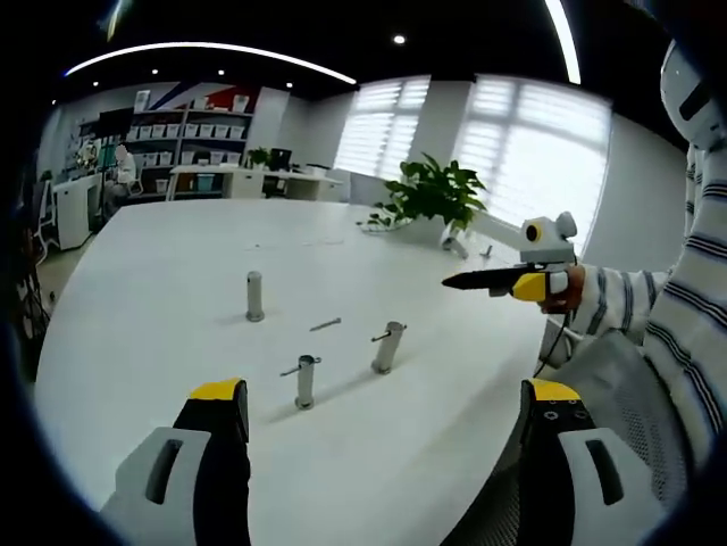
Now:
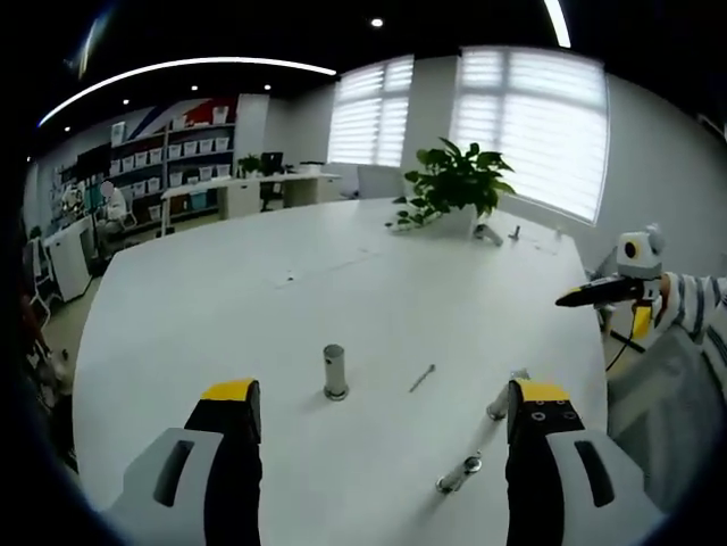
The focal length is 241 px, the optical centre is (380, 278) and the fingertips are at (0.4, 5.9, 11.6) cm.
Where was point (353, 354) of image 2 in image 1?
[282, 302]
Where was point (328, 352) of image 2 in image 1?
[250, 277]
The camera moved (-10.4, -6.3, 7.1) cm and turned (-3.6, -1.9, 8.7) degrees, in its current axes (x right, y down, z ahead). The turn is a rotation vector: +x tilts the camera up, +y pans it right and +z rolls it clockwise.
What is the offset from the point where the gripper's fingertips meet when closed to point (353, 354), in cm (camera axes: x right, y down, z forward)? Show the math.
Same point in image 1: (282, 302)
Lens distortion: too large to triangulate
Depth by eye ~ 29.0 cm
Right of the camera ~ -3.3 cm
Down from the camera ~ 9.5 cm
From the fingertips = (right, down, depth) - fingertips = (-3.3, 9.5, 29.0) - (0.4, 5.9, 11.6) = (-3.7, 3.6, 17.4) cm
If I closed now, would that point be between the fingertips? no
